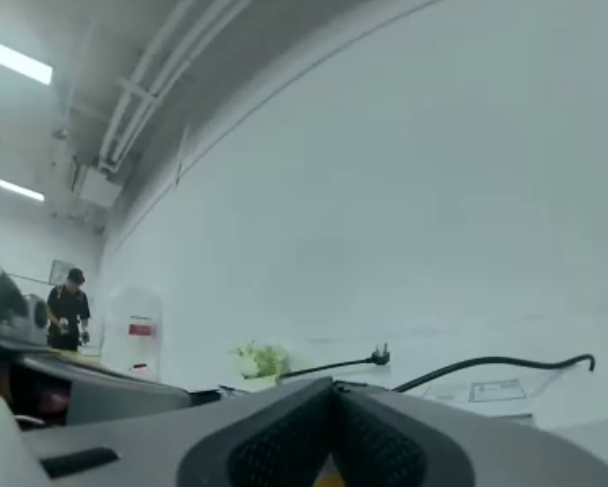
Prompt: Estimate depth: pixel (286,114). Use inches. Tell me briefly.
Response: From the lens, pixel (286,114) is about 42.1 inches away.

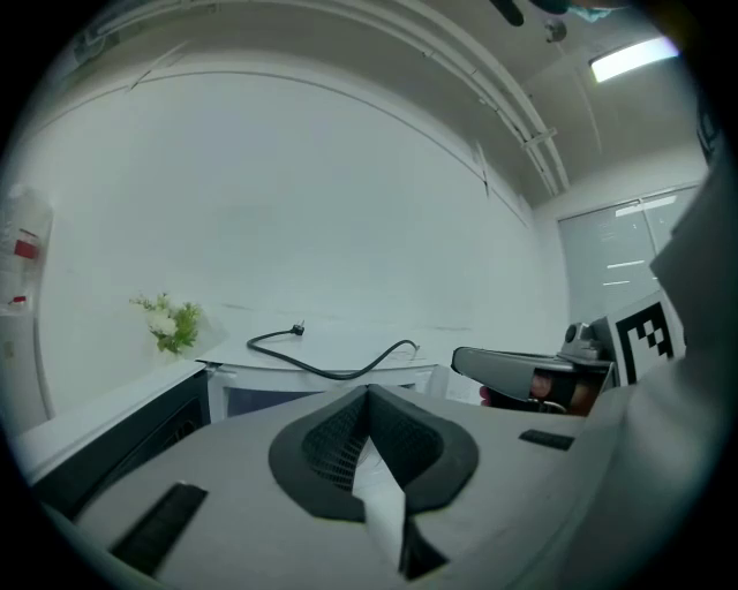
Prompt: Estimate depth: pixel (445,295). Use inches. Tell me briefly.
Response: From the lens, pixel (445,295) is about 30.0 inches away.

